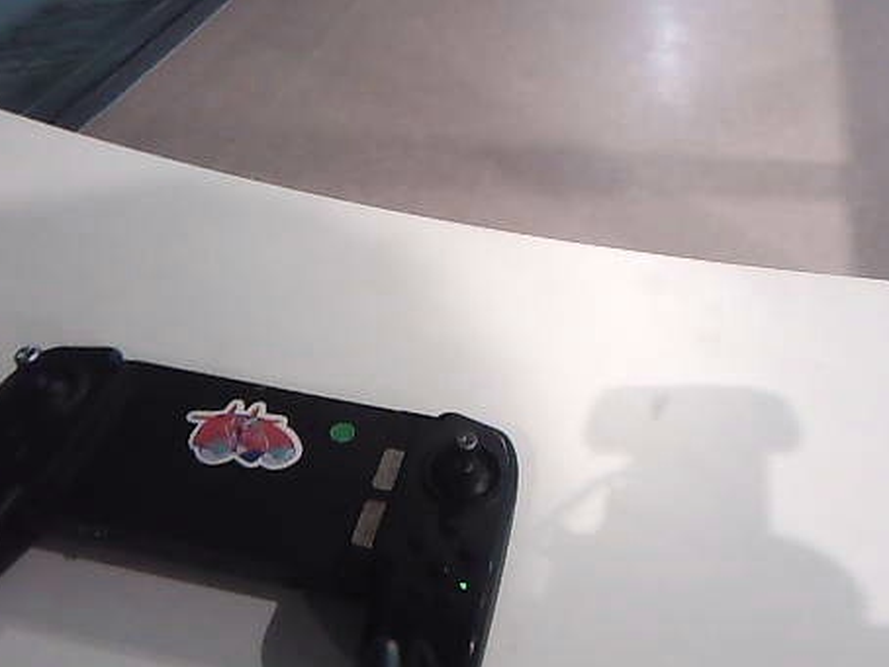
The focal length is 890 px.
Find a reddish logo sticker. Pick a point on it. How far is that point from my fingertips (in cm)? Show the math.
Where the fingertips would meet: at (398, 654), depth ≈ 9.6 cm
Reddish logo sticker: at (249, 437), depth ≈ 36.3 cm
Forward = object depth - fingertip depth = 36.3 - 9.6 = 26.7 cm
Right of the fingertips ≈ -8.5 cm
Down from the fingertips ≈ 1.5 cm
Distance = √(forward² + right² + down²) = √(26.7² + (-8.5)² + 1.5²) = 28.1 cm
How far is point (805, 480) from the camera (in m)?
0.39
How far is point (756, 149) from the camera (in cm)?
191.3
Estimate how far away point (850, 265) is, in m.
1.64
